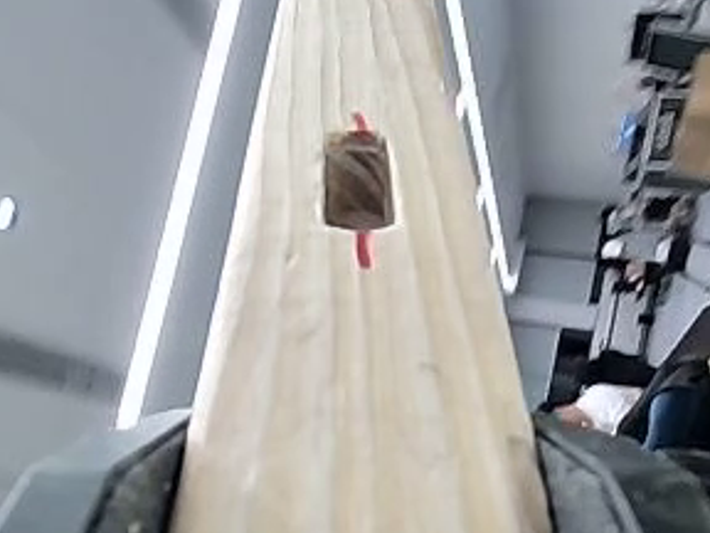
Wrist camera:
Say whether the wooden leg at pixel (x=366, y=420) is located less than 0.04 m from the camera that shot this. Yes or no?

no

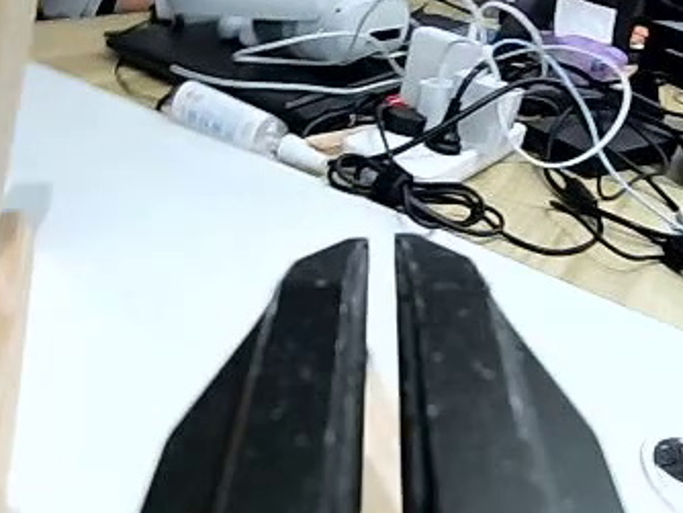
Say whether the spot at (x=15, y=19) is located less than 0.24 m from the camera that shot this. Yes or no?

yes

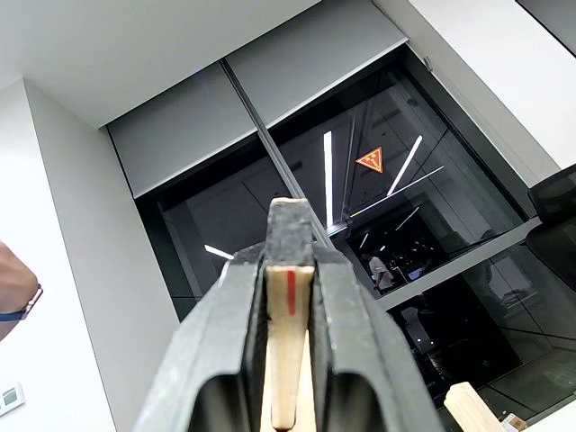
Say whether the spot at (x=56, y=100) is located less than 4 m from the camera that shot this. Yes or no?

yes

